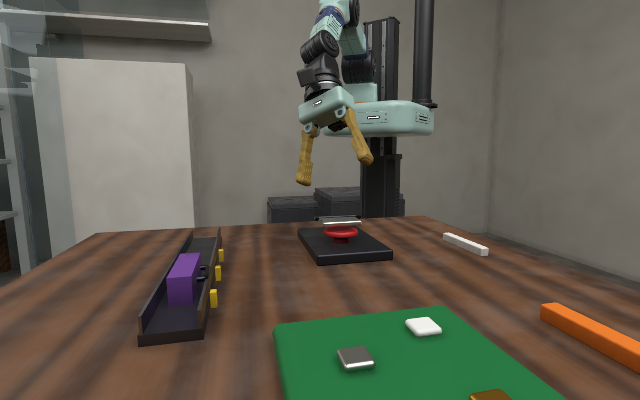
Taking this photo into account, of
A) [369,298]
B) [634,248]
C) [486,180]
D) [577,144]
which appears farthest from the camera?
[486,180]

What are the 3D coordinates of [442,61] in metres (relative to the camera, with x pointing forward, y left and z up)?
(3.340, -1.165, 1.318)

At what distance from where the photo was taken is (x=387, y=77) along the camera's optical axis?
1.046 metres

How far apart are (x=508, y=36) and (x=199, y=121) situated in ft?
9.685

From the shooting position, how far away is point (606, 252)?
98.42 inches

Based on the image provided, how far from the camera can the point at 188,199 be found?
2.447 metres

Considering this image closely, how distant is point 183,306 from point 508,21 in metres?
3.962

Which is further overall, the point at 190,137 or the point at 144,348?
the point at 190,137

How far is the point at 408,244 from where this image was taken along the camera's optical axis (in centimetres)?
57.7

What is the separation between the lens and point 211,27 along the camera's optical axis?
9.378 feet

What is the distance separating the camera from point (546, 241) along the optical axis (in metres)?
2.991

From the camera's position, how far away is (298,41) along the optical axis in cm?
302.4

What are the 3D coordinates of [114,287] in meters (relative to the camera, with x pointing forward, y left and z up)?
(0.404, 0.237, -0.101)

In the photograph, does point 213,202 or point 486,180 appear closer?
point 213,202

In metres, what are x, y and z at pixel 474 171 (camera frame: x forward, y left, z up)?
(3.578, -1.575, 0.290)

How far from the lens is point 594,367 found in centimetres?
25.0

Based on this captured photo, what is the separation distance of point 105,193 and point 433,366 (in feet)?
8.463

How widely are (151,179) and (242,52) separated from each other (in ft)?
4.346

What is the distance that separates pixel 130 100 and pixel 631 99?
128.99 inches

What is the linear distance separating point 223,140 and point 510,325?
2.931 meters

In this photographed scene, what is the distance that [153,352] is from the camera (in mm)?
273

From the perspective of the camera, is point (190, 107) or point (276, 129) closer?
point (190, 107)

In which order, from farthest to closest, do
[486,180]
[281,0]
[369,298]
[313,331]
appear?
[486,180]
[281,0]
[369,298]
[313,331]
